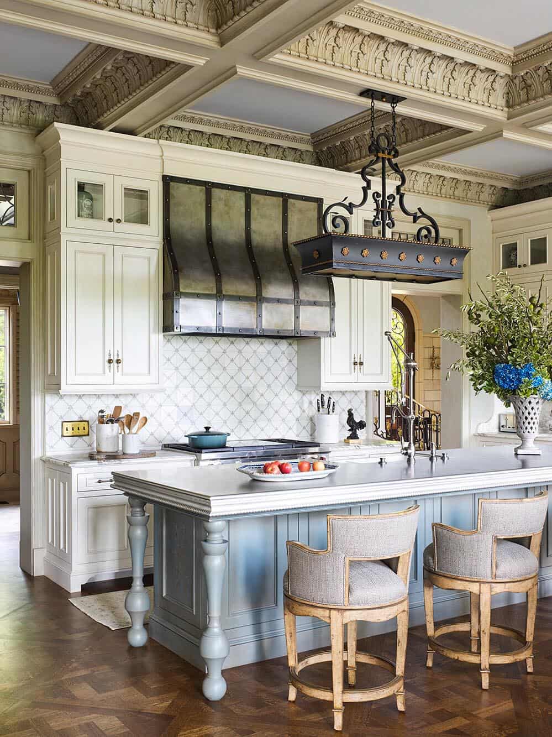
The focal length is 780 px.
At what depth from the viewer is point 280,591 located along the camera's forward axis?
4.10 meters

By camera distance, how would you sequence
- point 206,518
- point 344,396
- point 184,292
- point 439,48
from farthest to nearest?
1. point 344,396
2. point 184,292
3. point 439,48
4. point 206,518

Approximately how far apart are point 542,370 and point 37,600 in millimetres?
3582

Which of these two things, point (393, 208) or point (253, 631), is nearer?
point (253, 631)

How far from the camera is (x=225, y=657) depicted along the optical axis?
12.0 ft

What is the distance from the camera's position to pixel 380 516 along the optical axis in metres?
3.33

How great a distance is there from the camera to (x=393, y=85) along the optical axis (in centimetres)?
499

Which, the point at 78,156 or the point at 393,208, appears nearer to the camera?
the point at 78,156

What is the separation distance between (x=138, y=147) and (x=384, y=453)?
3.23 m

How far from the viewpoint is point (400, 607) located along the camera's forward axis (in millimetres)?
3434

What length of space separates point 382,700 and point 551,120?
4.17m

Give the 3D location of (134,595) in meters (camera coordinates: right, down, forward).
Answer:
(-0.76, 1.21, 4.18)

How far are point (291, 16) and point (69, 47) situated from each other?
172cm

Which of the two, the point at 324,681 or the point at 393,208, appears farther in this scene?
the point at 393,208

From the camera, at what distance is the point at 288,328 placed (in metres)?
6.39

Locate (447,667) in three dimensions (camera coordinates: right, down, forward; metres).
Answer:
(0.87, 1.50, 3.94)

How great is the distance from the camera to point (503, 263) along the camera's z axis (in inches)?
316

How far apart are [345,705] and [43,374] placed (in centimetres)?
344

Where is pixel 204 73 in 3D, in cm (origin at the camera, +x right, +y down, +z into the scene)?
(-44, -179, 474)

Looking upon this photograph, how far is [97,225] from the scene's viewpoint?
225 inches

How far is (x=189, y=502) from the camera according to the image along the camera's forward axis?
3.48m

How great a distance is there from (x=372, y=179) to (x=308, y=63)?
229 cm

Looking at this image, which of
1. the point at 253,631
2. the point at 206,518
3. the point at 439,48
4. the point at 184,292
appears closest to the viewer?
the point at 206,518
